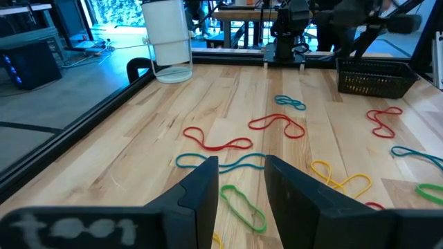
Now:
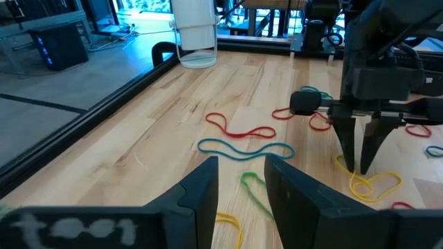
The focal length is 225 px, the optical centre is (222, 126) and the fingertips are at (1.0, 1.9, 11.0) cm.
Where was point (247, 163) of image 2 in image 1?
[225, 176]
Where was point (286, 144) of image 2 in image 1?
[263, 153]
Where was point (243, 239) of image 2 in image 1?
out of view
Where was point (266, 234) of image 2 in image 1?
[247, 246]
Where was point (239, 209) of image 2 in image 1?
[219, 223]
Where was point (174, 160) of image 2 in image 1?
[152, 178]
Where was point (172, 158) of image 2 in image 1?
[149, 176]
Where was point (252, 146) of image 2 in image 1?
[230, 158]
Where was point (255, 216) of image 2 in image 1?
[235, 229]
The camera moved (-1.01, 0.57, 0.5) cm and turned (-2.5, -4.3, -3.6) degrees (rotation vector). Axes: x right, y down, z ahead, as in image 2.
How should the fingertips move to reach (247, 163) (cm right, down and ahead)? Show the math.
Match in image 1: (225, 176)
Lens distortion: small
Corrected for the turn = (225, 176) rotated by (2.5, 4.3, 3.6) degrees = (239, 167)
Shift in x = 239 - 247 = -8 px, too small to triangulate
Depth by eye ≈ 31.7 cm
Right of the camera = (x - centre x) × depth / focal length = (247 - 222) × 31.7 / 225 = 3.5 cm
Down from the camera = (y - centre y) × depth / focal length = (163 - 126) × 31.7 / 225 = 5.2 cm
Offset = (right, down, depth) - fingertips = (3.5, 5.2, 31.7) - (1.0, 1.9, 11.0) = (2.5, 3.3, 20.7) cm
Is that point where the fingertips would close? no
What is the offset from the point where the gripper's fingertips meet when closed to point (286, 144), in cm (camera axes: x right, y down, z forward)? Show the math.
Match in image 1: (263, 153)
Lens distortion: small
Corrected for the turn = (263, 153) rotated by (2.5, 4.3, 3.6) degrees = (279, 147)
Shift in x = 279 - 286 = -7 px, too small to triangulate
Depth by eye ≈ 34.9 cm
Right of the camera = (x - centre x) × depth / focal length = (286 - 222) × 34.9 / 225 = 9.9 cm
Down from the camera = (y - centre y) × depth / focal length = (144 - 126) × 34.9 / 225 = 2.8 cm
Offset = (right, down, depth) - fingertips = (9.9, 2.8, 34.9) - (1.0, 1.9, 11.0) = (8.9, 0.9, 23.9) cm
Is that point where the fingertips would close? no
